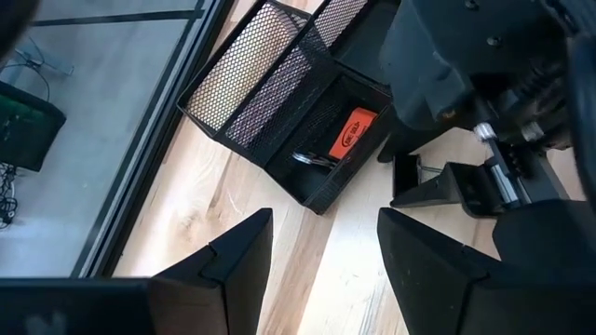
Ignoring sideways offset, the clip seen at [312, 160] is ahead of the fingertips along the gripper's axis by 144 millimeters.
